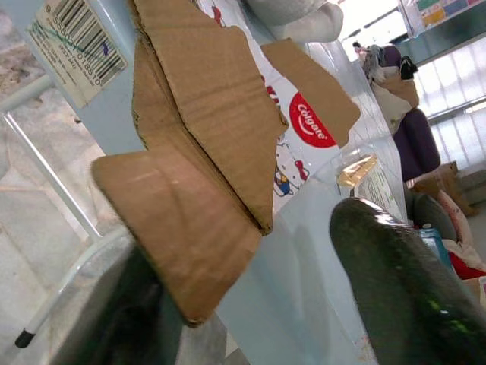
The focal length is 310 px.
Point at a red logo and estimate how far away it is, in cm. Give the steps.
Location: (307, 125)
Endpoints: (291, 102), (323, 147)
Apparent size = √((323 - 291)² + (147 - 102)²) = 55 px
True size ≈ 3.0 cm
Depth = focal length · true size / apparent size = 310 · 3.0 / 55 = 16.9 cm
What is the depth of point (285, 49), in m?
0.20
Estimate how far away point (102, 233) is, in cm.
80.9
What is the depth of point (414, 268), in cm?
6.3
